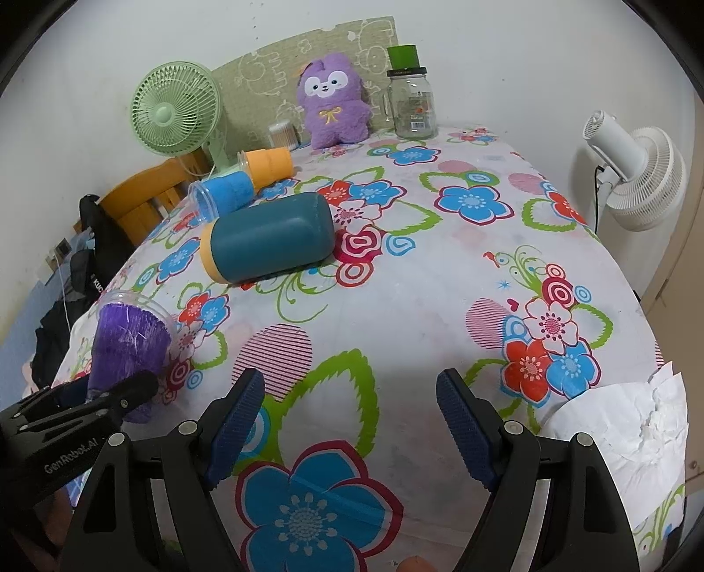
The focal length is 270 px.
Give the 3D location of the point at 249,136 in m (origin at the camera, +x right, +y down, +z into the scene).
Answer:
(-0.262, -0.427, 0.575)

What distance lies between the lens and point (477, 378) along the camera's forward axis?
12.9cm

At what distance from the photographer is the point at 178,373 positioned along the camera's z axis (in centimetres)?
17.9

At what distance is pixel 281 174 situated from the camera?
38.5 centimetres

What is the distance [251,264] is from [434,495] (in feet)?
0.66

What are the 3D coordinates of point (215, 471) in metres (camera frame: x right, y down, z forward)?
(-0.040, 0.051, 0.062)

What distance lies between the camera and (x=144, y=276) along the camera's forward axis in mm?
319

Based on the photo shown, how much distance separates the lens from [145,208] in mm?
719

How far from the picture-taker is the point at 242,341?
18.7 cm

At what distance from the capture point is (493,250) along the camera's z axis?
19.1cm

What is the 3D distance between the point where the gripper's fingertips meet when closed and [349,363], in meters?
0.03

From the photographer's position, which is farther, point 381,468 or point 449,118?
point 449,118

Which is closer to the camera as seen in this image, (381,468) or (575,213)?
(381,468)

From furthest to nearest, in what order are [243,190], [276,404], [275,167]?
1. [275,167]
2. [243,190]
3. [276,404]

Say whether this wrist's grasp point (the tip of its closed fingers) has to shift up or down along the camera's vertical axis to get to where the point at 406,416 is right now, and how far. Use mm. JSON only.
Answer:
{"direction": "down", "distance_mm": 22}

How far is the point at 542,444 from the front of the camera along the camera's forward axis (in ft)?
0.20

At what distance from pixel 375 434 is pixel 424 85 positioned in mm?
506

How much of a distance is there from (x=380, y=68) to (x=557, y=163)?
507 mm

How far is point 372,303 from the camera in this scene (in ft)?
0.60

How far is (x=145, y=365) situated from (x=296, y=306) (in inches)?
4.89

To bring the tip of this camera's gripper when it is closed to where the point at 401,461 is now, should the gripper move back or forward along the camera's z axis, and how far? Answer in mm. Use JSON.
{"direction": "back", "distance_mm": 18}

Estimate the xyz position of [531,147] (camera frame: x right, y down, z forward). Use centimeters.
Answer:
(45.3, -38.4, 48.3)

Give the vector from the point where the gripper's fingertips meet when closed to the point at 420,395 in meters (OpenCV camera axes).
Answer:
(0.036, 0.013, 0.003)

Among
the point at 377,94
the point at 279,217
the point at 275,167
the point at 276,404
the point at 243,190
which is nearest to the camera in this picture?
the point at 276,404

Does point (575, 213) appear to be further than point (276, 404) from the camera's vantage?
Yes

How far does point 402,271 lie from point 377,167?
0.749 ft

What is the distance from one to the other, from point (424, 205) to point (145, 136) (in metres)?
0.58
